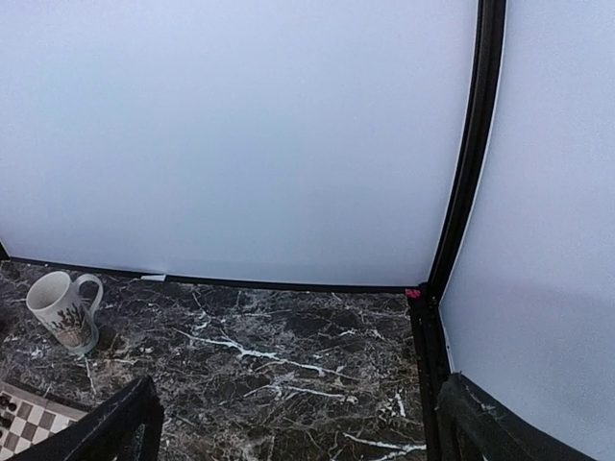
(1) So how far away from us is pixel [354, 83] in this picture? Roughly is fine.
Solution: Approximately 42 cm.
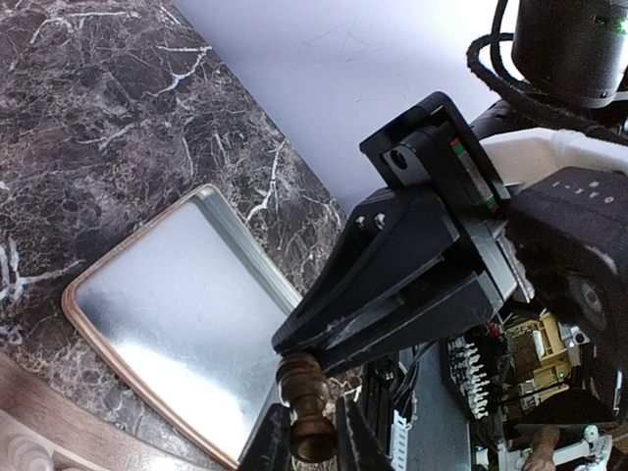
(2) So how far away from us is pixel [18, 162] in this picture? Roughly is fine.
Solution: Approximately 15 cm.
